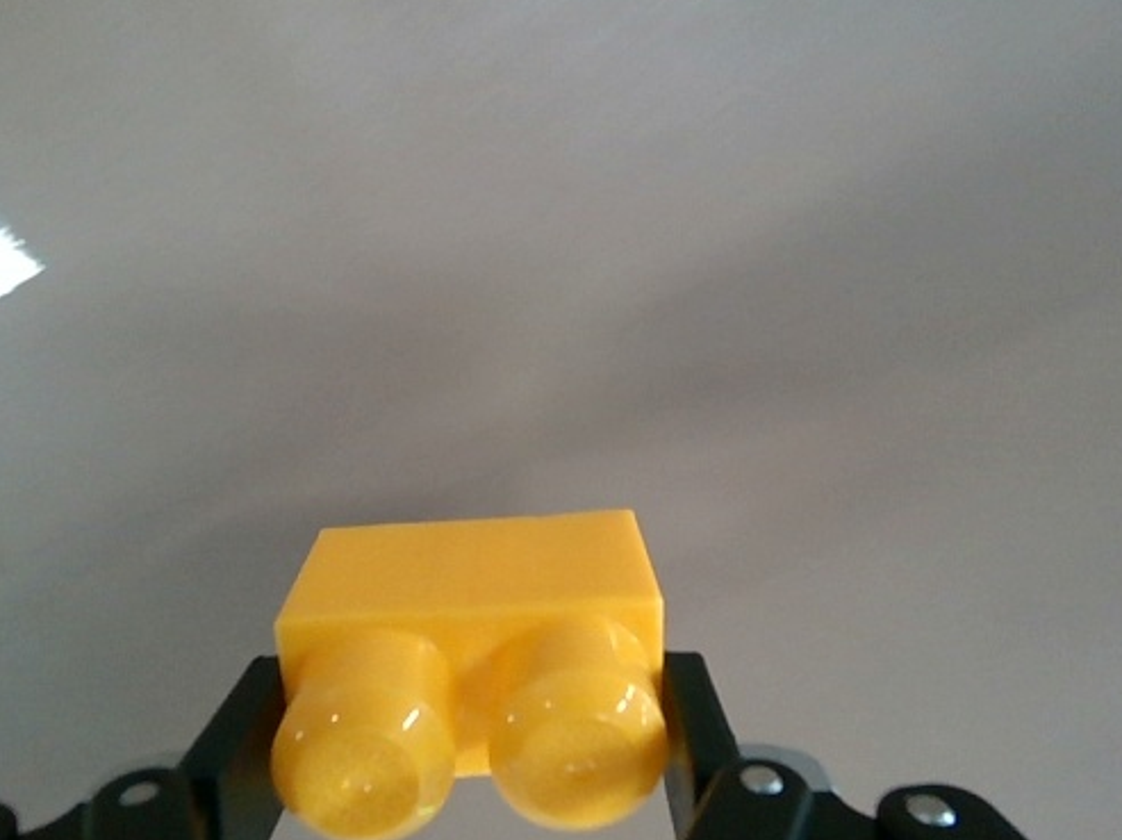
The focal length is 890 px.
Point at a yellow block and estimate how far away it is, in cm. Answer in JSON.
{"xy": [474, 645], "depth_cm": 13.7}
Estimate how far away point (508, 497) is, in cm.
27.2
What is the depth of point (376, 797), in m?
0.123
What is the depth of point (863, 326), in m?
0.271
